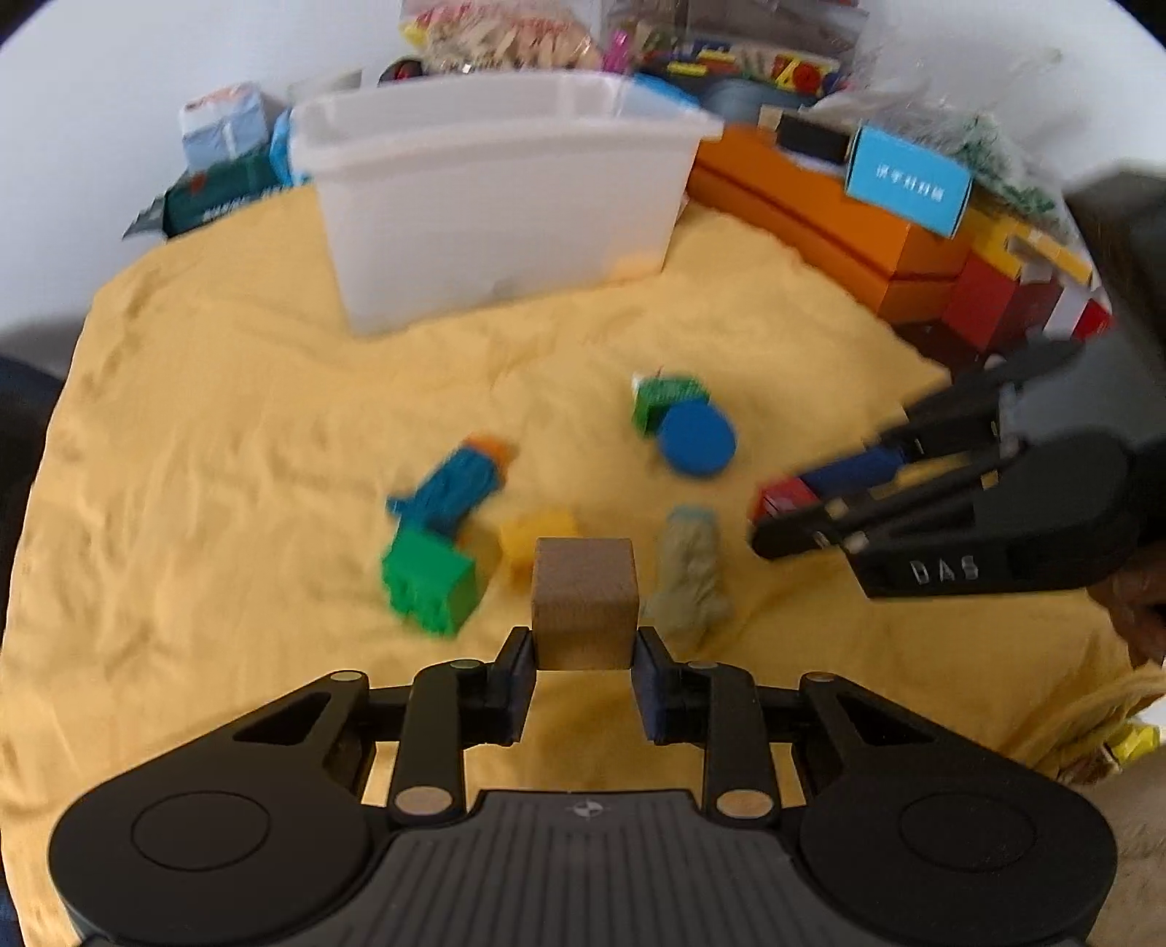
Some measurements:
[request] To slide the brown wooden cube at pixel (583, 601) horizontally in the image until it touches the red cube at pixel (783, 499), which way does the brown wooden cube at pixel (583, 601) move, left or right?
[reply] right
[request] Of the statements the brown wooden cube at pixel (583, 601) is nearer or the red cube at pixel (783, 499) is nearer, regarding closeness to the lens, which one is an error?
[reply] the red cube is nearer
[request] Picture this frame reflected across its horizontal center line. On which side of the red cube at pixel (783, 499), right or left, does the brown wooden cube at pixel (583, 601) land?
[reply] left
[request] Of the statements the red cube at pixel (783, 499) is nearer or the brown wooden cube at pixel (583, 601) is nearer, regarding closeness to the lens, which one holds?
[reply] the brown wooden cube is nearer
